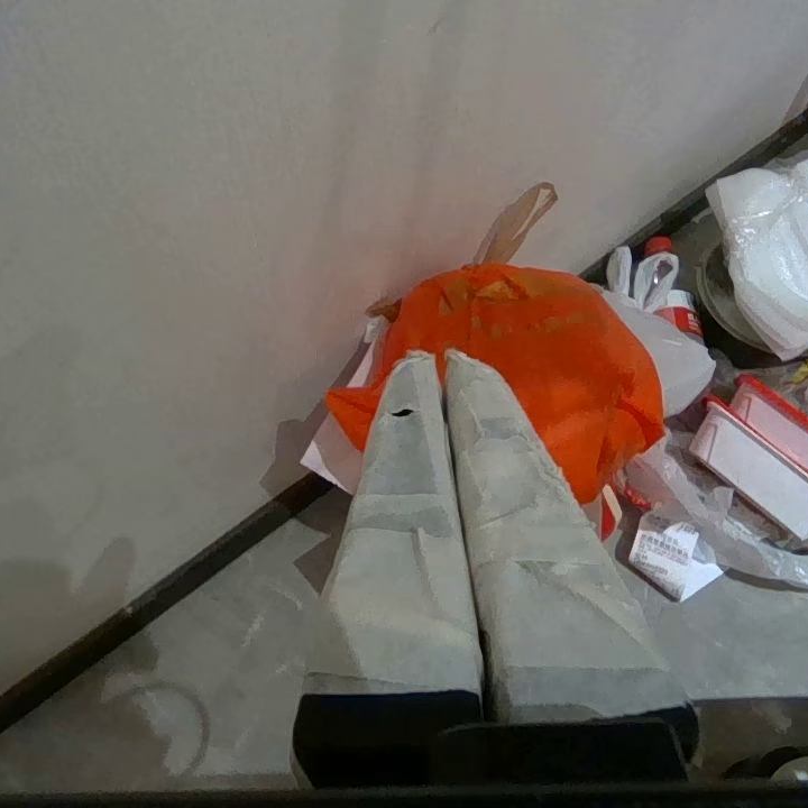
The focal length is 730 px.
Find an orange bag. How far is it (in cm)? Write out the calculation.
Position in the image: (526, 318)
Opposite edges: (424, 282), (600, 486)
Size in pixels = sqrt((600 - 424)^2 + (486 - 282)^2) = 269 px
Real size: about 20.0 cm
Distance = focal length * real size / size in pixels = 730 * 20.0 / 269 = 54.3 cm
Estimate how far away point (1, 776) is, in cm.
67.9
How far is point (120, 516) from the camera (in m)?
0.576
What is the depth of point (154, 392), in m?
0.489
